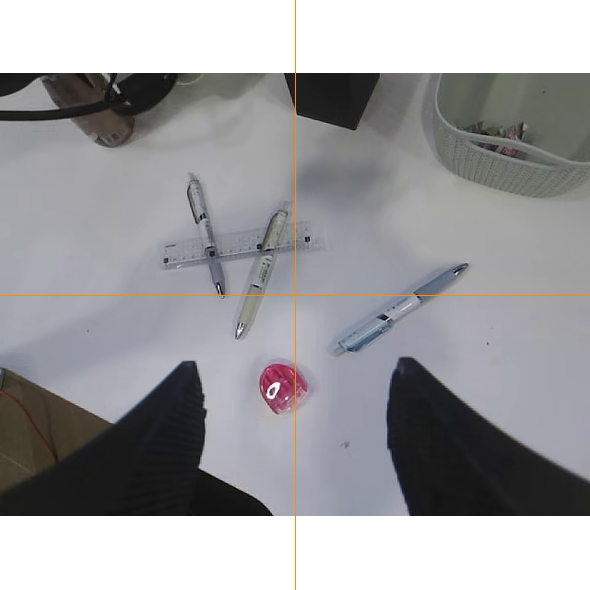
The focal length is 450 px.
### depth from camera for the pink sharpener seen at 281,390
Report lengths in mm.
Looks like 404mm.

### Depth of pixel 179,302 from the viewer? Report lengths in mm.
Roughly 467mm.

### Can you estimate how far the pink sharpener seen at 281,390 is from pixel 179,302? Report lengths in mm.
145mm or so.

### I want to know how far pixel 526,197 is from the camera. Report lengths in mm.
428mm, roughly.

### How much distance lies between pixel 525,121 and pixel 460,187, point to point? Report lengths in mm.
Straight line: 92mm.

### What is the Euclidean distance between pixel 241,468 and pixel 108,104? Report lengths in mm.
approx 380mm

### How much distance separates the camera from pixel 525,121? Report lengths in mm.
It's about 447mm away.

